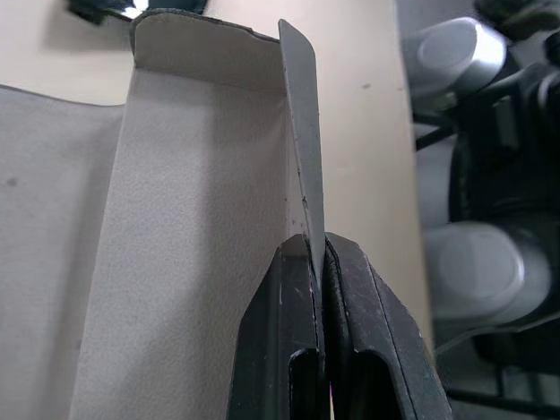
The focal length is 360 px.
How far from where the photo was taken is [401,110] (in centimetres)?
17.6

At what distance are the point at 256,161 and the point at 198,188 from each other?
0.073 ft

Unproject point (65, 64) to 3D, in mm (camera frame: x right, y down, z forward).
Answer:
(-88, -60, 143)

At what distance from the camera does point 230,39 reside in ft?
0.37

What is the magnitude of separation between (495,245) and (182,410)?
0.908 feet

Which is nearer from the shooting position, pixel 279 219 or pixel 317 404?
pixel 317 404

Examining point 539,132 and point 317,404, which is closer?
point 317,404

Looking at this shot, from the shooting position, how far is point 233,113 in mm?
125

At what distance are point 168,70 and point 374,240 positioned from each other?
0.10 meters

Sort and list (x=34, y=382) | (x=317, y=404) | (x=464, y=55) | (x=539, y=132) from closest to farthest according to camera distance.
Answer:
(x=317, y=404), (x=34, y=382), (x=539, y=132), (x=464, y=55)

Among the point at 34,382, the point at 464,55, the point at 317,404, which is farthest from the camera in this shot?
the point at 464,55

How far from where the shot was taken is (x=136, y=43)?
113mm

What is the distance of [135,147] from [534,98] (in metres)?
0.30

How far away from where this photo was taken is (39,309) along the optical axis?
110 mm

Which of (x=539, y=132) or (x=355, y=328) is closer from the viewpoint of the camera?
(x=355, y=328)

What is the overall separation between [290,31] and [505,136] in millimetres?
260

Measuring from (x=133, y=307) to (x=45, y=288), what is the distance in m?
0.04

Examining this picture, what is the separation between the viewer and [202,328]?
0.311 ft

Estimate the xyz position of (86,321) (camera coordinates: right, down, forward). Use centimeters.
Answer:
(-5.0, 2.9, 9.0)

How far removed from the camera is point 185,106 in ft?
0.40

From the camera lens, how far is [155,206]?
0.349 ft

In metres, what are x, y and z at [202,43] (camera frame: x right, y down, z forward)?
(-0.025, -0.054, 0.114)

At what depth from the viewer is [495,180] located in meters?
0.29
